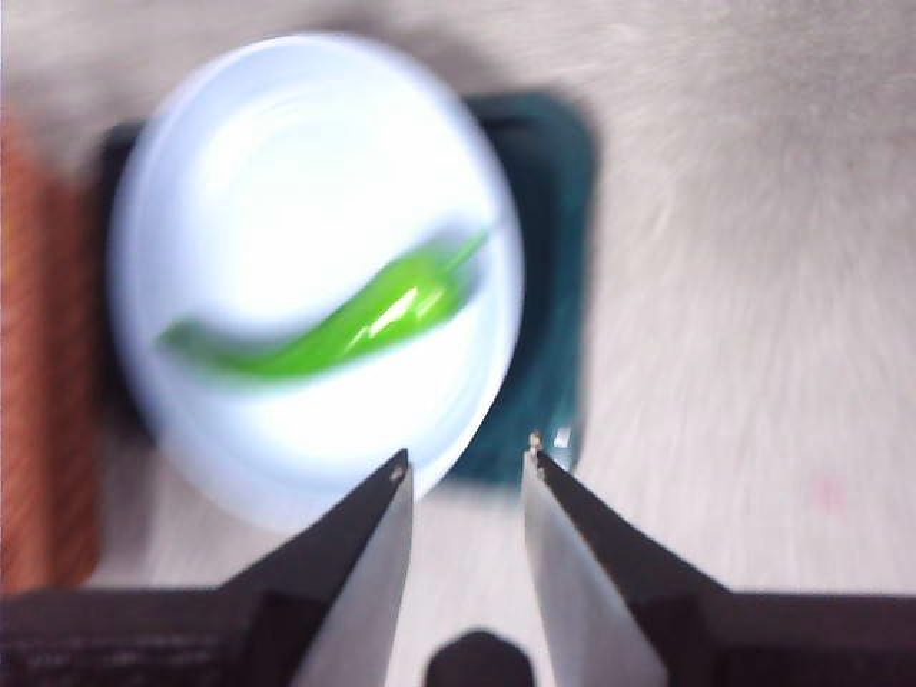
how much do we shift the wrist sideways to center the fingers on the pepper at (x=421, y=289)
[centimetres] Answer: left 1.8
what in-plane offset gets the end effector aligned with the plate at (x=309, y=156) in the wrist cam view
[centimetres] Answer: left 6.8, up 4.6
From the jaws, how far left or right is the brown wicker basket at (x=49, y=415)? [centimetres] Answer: left 20.1
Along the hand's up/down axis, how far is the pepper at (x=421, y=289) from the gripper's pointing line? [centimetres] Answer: up 0.7
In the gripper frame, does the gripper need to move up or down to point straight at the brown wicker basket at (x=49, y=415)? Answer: down
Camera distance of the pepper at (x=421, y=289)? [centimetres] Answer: 22.8
